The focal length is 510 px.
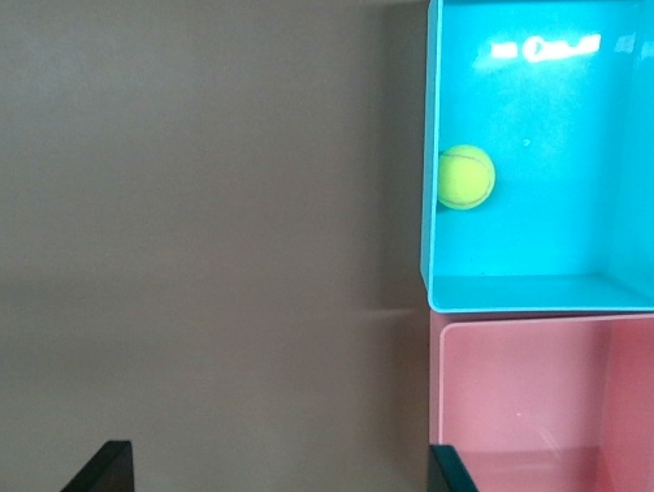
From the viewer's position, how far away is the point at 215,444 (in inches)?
24.72

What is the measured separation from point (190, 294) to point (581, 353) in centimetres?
47.6

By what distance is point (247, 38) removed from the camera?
21.26 inches

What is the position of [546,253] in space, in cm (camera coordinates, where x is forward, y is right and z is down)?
(58.5, 25.4, 0.9)

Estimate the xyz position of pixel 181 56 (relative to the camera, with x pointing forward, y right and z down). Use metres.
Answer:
(0.543, -0.156, -0.201)

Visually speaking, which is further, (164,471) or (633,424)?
(164,471)

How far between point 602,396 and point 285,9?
584 mm

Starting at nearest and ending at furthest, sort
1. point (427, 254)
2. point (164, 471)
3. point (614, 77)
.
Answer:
1. point (427, 254)
2. point (614, 77)
3. point (164, 471)

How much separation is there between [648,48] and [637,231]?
185 millimetres

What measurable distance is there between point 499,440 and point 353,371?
0.692ft

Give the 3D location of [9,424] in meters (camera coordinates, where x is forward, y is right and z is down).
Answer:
(0.623, -0.408, 0.230)

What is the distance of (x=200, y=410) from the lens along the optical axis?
619 millimetres

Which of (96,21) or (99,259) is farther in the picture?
(99,259)

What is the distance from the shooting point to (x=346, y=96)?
1.809ft

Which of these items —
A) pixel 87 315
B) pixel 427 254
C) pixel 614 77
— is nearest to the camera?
pixel 427 254

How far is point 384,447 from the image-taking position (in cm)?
62.9

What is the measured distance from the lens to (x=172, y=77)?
54.7 cm

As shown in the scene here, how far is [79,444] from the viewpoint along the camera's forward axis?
0.63 m

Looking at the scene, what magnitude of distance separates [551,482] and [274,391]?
380mm

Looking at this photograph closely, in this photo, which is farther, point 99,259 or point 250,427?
point 250,427

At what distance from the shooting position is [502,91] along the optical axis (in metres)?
0.55

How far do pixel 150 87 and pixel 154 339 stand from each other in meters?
0.29

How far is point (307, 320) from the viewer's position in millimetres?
598
